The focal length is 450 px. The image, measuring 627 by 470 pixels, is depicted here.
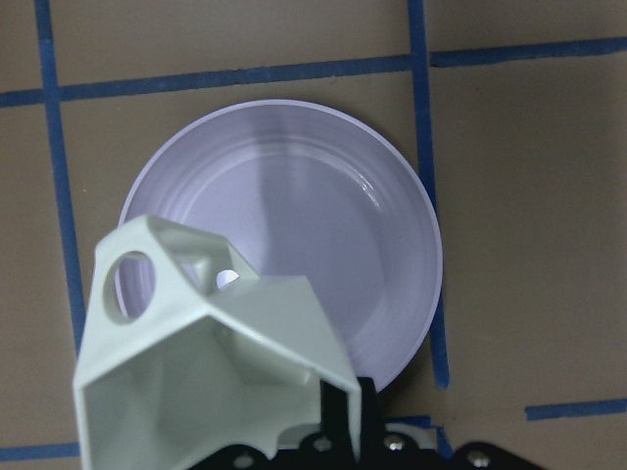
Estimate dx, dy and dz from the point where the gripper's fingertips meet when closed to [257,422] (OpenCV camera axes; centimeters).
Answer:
(-3.6, 1.6, 1.8)

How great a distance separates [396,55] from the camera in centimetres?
28.5

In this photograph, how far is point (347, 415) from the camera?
129mm

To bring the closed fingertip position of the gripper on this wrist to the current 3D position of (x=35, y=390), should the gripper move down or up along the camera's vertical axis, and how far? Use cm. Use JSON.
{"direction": "down", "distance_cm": 4.8}

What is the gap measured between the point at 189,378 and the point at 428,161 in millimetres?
200

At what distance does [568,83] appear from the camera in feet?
0.94

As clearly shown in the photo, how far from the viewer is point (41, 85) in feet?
0.95

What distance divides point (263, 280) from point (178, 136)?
12.2cm

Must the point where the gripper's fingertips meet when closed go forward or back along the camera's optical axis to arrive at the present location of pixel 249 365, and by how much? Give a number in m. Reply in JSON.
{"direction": "forward", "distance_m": 0.036}

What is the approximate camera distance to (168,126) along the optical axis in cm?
29.1

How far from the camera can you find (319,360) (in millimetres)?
134

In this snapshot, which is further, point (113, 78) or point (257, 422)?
point (113, 78)

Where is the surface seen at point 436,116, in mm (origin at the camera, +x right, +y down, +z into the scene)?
(76, -75, 289)

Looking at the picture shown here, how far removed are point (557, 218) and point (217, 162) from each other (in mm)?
222

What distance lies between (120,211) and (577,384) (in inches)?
12.82

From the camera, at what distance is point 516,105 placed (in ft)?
0.94

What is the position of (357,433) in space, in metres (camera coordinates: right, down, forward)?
(0.011, 0.054, 0.122)

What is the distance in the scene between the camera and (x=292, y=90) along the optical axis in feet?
0.94

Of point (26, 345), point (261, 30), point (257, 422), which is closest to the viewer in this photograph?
point (257, 422)

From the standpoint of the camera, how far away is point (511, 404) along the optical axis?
306mm

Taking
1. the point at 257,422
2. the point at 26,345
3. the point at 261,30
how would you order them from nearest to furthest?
1. the point at 257,422
2. the point at 261,30
3. the point at 26,345

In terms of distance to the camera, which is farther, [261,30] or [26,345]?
[26,345]

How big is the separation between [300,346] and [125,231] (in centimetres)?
7.3

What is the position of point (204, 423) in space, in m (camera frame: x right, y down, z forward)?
(-0.041, 0.069, 0.165)

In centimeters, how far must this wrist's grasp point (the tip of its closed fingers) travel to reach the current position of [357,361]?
13.6

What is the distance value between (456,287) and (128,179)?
0.23 meters
